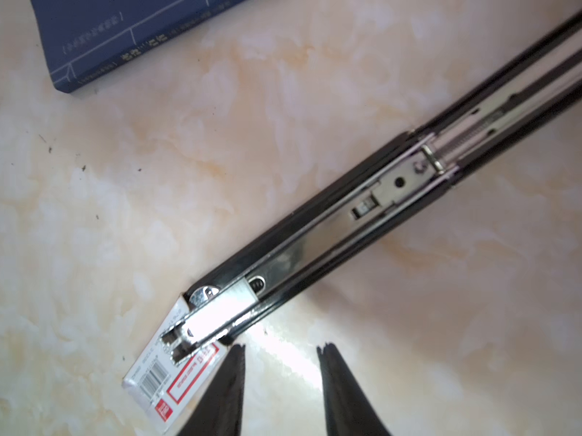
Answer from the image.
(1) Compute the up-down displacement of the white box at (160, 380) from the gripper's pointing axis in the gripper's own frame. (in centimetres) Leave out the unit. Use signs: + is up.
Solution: -5.8
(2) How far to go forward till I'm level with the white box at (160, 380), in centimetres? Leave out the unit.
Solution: 2.8
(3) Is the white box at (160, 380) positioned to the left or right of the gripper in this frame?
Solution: left
